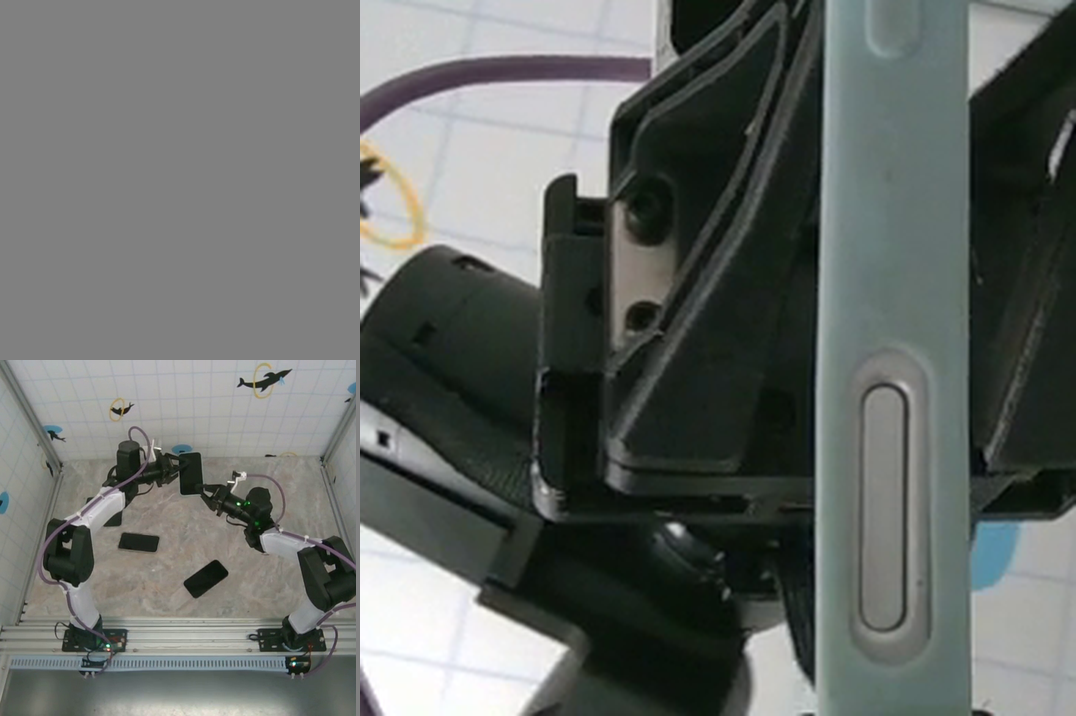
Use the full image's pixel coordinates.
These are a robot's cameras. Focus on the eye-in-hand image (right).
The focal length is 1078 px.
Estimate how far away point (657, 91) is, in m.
0.17
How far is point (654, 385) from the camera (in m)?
0.15
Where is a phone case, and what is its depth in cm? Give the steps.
Pixel: (890, 129)
Edge pixels: (815, 374), (966, 376)
Size in pixels = √((966 − 815)² + (376 − 374)²) = 151 px
Physical size ≈ 1.1 cm
Distance = focal length × physical size ÷ size in pixels = 1078 × 1.1 ÷ 151 = 7.9 cm
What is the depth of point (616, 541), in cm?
26.8
